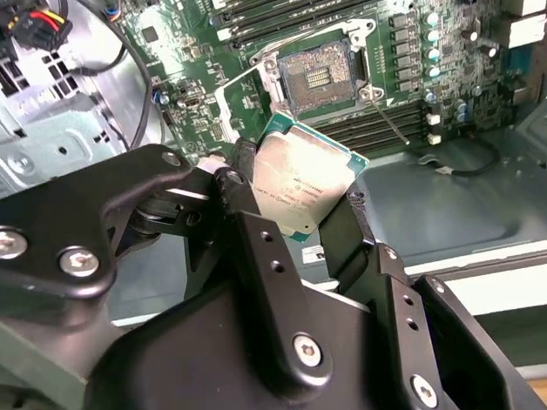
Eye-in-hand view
Prompt: If I'm looking through this camera, how far away is the cpu cover at <244, 92> (millimeters)?
Response: 300 mm.

Prompt: closest to cam between pixel <278, 137> and pixel <171, 123>?
Response: Pixel <278, 137>.

Prompt: What's the range from the camera to the thin locking lever at <394, 127> (millimeters)?
Response: 314 mm.

